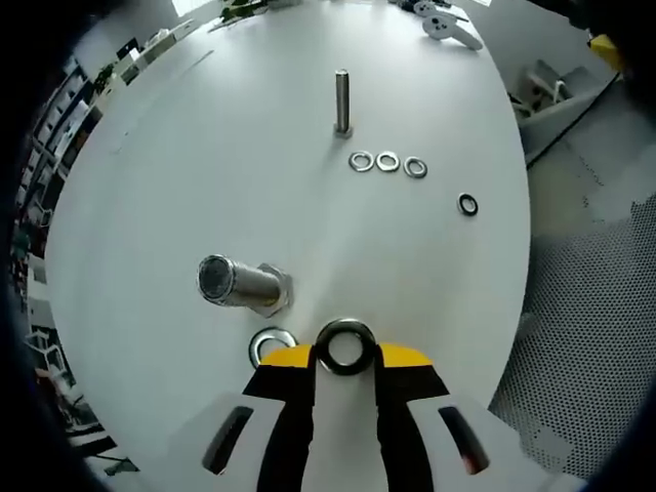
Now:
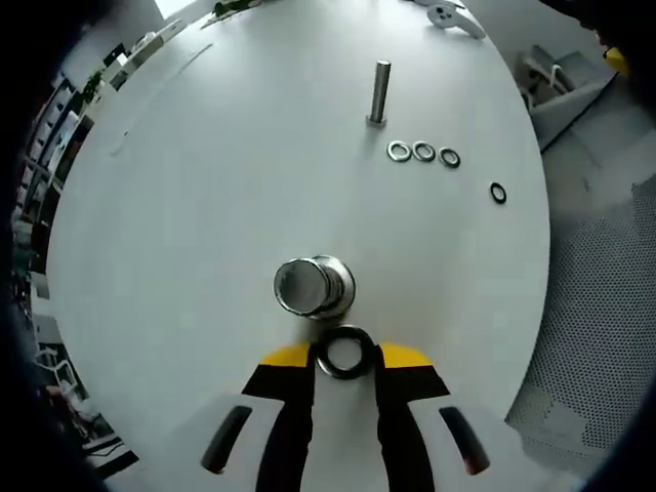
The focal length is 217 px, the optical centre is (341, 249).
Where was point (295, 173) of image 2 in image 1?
[260, 182]
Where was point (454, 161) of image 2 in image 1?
[420, 171]
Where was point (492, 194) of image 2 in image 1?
[461, 206]
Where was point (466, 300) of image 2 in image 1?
[422, 316]
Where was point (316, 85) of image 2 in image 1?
[294, 97]
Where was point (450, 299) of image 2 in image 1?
[402, 313]
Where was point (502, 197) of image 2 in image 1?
[473, 209]
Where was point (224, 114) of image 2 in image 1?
[209, 123]
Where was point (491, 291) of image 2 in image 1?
[452, 308]
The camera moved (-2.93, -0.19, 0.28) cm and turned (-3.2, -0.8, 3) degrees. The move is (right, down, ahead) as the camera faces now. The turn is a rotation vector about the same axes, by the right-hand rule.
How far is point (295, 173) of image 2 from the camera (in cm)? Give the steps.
Same point in image 1: (260, 182)
Lens distortion: too large to triangulate
Depth by eye ≈ 14.6 cm
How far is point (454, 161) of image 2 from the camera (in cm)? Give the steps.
Same point in image 1: (420, 171)
Lens distortion: too large to triangulate
Depth by eye ≈ 14.7 cm
